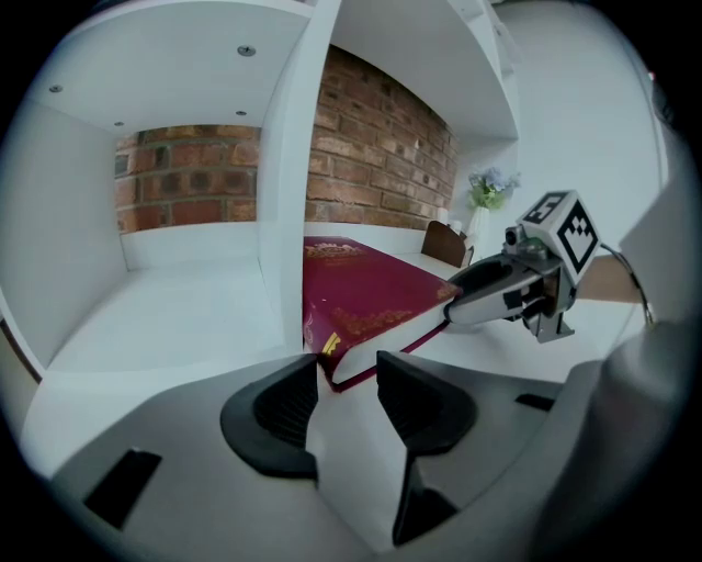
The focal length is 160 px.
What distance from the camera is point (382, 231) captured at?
44.9 centimetres

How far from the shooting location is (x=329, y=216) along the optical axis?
0.421 meters

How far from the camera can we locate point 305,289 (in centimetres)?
12.7

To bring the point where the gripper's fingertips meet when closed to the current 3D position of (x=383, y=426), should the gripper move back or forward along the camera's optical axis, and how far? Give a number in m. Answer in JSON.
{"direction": "back", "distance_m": 0.026}

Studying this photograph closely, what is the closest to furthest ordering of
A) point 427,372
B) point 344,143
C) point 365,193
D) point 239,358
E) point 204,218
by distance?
point 427,372, point 239,358, point 204,218, point 344,143, point 365,193

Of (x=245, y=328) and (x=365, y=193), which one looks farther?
(x=365, y=193)

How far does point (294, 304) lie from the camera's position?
4.47 inches

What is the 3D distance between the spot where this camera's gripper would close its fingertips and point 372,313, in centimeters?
2.9

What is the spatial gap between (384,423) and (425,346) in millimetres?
91

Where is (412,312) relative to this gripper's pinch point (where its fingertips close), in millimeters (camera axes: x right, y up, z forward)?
(40, 27, 7)

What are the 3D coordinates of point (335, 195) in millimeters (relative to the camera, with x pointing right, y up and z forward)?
(-35, 211, 404)

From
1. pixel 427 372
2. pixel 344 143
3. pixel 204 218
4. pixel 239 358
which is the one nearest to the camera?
pixel 427 372

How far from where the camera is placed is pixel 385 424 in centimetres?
8.5

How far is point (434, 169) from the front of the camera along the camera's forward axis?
558 millimetres

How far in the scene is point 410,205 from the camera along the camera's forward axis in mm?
567

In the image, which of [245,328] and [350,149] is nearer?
[245,328]

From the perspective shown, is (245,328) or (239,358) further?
(245,328)

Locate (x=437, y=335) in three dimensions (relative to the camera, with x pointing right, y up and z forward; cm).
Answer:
(10.2, -6.7, 17.2)

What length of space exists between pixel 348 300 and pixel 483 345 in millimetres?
183

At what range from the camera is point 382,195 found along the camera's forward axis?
19.01 inches

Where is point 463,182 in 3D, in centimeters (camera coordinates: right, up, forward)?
(45.9, 37.8, 53.3)

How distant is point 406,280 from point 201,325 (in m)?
0.209

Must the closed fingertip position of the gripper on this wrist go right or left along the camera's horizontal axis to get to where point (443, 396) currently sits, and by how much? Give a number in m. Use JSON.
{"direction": "right", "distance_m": 0.026}

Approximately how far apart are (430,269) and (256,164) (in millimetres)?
483

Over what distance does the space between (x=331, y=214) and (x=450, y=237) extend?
0.375 meters

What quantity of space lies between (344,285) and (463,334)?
0.168m

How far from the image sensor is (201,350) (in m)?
0.109
